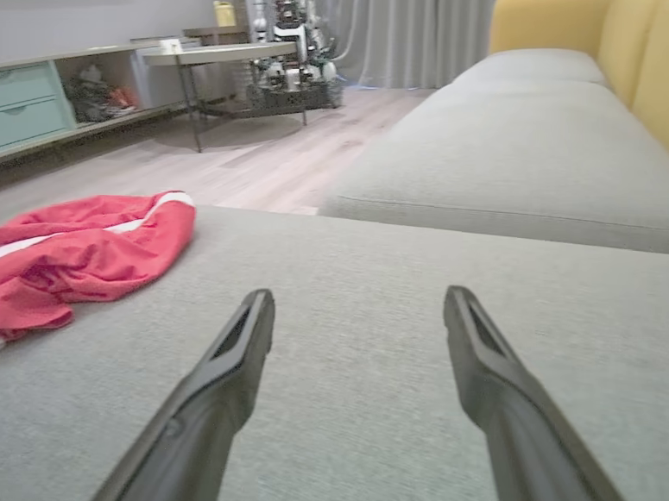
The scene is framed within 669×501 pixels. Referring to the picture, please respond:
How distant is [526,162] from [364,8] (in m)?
3.447

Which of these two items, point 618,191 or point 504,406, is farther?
point 618,191

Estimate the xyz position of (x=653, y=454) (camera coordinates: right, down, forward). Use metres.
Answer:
(0.147, 0.094, 0.184)

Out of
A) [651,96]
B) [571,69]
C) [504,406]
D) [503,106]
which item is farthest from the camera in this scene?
[571,69]

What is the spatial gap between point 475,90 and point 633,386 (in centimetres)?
110.8

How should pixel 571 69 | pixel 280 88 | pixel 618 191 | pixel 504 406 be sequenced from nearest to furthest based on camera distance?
pixel 504 406 → pixel 618 191 → pixel 571 69 → pixel 280 88

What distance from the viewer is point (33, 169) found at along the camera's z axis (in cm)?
217.4

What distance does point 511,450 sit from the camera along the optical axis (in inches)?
2.62

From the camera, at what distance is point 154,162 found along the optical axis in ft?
6.923

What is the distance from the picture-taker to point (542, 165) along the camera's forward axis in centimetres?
61.2

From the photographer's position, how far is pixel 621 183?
556 mm

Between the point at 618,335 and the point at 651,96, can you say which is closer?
the point at 618,335

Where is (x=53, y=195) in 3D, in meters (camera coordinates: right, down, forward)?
(-1.159, -0.227, 1.798)

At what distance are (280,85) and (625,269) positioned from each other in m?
2.929

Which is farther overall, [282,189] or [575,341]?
[282,189]

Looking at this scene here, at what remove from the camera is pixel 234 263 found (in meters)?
0.382

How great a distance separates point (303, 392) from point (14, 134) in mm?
2225

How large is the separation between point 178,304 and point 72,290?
9.1 centimetres

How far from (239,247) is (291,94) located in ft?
8.834

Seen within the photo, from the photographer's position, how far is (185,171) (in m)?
1.944

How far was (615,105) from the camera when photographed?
3.242ft

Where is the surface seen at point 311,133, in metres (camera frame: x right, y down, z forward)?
(-0.130, -0.655, 2.422)

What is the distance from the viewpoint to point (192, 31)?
2.780 m
